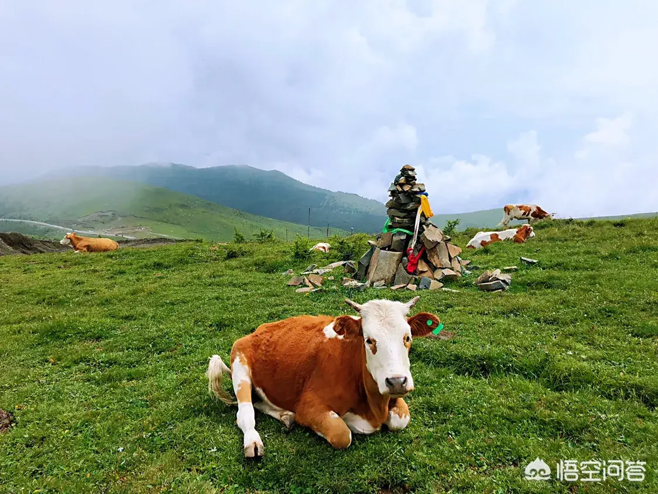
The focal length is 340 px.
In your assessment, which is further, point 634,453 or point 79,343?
point 79,343

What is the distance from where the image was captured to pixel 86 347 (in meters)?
8.62

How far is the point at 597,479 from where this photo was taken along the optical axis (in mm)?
3695

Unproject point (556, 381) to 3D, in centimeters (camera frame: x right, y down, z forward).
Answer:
(387, 230, 575)

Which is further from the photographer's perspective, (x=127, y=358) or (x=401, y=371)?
(x=127, y=358)

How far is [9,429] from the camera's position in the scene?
17.3 ft

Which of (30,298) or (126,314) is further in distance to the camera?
(30,298)

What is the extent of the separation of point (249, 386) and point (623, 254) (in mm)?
14635

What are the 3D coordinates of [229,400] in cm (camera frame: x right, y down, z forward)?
(-166, 256, 564)

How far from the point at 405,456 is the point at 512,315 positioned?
6124 millimetres

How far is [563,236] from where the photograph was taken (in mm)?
17750

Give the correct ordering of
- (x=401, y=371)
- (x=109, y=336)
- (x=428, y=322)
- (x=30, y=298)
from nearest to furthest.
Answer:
(x=401, y=371)
(x=428, y=322)
(x=109, y=336)
(x=30, y=298)

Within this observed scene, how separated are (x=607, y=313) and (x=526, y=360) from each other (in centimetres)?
351

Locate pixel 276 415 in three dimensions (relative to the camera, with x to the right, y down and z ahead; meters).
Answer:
(-0.81, 2.59, 5.20)

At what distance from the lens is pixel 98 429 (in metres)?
5.15

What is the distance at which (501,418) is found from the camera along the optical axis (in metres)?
4.94

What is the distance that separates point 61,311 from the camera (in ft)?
39.6

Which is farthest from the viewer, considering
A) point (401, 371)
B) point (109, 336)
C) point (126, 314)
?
point (126, 314)

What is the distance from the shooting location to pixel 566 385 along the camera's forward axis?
561 cm

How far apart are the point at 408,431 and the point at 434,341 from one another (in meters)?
3.18

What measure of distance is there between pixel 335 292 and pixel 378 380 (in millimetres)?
8372

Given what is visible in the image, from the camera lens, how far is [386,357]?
399 centimetres

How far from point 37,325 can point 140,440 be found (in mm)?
7901
